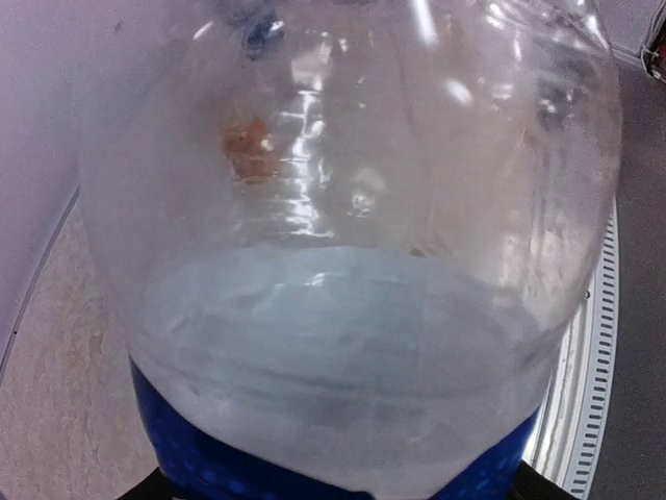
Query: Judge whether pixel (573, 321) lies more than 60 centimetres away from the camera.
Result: no
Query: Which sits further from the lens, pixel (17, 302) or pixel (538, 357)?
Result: pixel (17, 302)
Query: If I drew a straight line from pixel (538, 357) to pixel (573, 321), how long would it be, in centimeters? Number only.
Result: 7
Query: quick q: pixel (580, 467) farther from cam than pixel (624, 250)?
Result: no
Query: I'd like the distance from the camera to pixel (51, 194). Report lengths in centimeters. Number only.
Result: 50
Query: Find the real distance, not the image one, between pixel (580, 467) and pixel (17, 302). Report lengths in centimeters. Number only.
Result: 84
